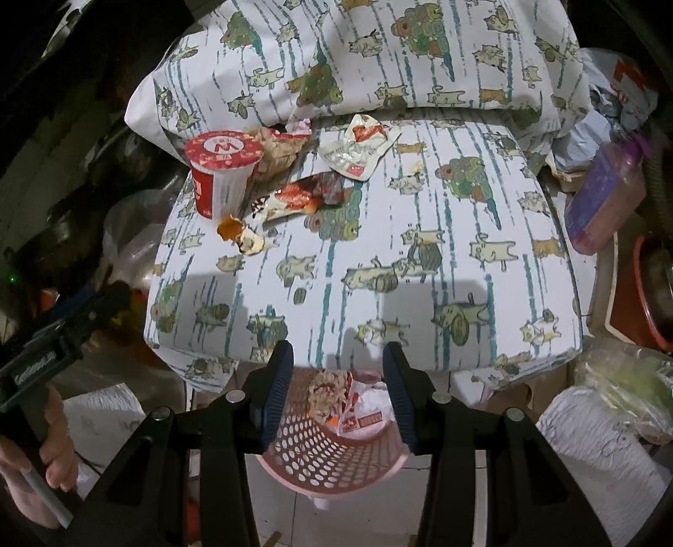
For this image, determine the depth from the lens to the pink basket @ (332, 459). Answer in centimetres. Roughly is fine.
approx. 38 cm
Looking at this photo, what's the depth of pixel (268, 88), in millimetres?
approx. 283 mm
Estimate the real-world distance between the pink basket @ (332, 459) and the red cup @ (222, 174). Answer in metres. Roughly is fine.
approx. 0.46 m
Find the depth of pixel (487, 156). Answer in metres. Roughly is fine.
approx. 0.26 m
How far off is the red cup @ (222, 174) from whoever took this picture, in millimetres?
approx. 233 mm
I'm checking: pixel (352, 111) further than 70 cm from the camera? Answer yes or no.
no
